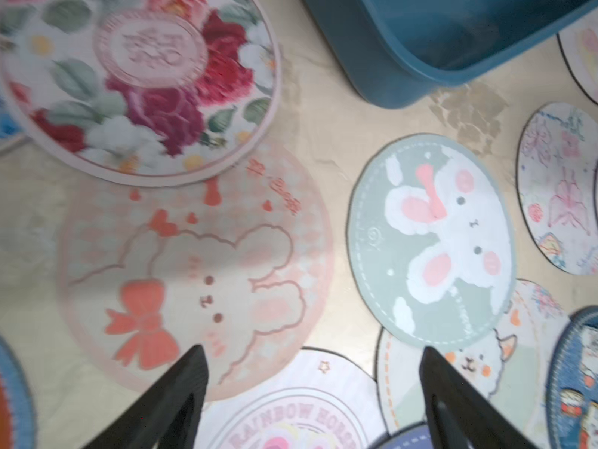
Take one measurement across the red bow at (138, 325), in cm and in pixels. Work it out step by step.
Real size ≈ 5.3 cm
Edge pixels: (128, 282), (149, 369)
Size in pixels = √((149 − 128)² + (369 − 282)²) = 89 px
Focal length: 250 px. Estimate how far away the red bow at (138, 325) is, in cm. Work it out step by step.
Distance = focal length × real size ÷ size in pixels = 250 × 5.3 ÷ 89 = 14.9 cm
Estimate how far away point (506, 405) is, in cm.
23.0
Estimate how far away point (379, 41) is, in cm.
15.8
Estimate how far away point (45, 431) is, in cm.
14.3
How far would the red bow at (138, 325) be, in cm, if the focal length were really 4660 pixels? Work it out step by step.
Distance = focal length × real size ÷ size in pixels = 4660 × 5.3 ÷ 89 = 277.5 cm
